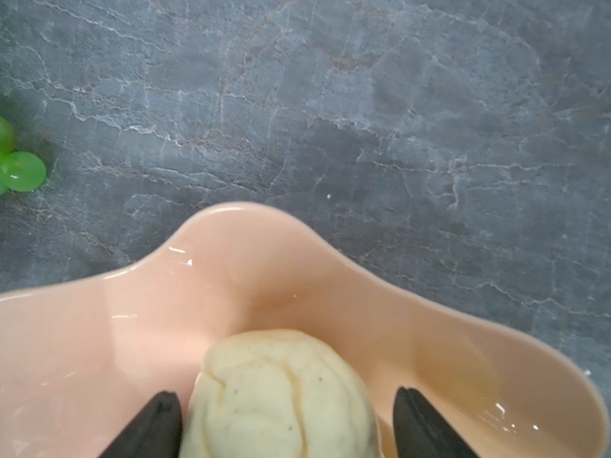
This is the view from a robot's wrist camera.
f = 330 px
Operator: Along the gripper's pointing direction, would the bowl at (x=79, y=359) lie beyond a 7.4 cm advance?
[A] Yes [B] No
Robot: B
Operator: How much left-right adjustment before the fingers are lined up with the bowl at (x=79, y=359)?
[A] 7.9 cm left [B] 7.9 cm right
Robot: A
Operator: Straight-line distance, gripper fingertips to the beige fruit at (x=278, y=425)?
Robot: 1.7 cm
